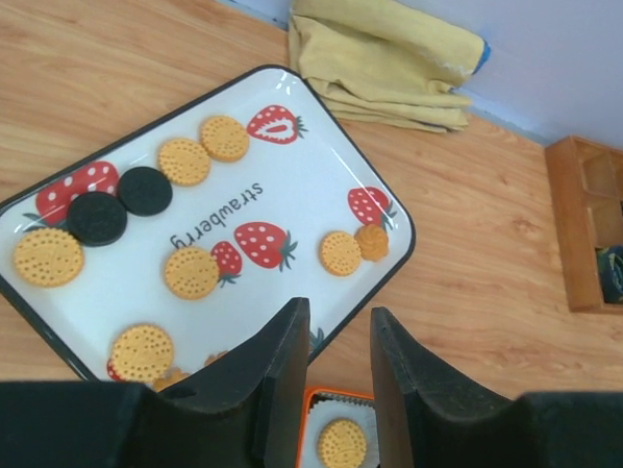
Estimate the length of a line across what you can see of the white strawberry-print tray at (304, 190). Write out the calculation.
True size ≈ 35.5 cm
Edge pixels: (46, 339), (371, 167)
Size in pixels = √((371 − 46)² + (339 − 167)²) = 368 px
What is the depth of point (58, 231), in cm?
36.0
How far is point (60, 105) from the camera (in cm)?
39.4
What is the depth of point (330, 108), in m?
0.514
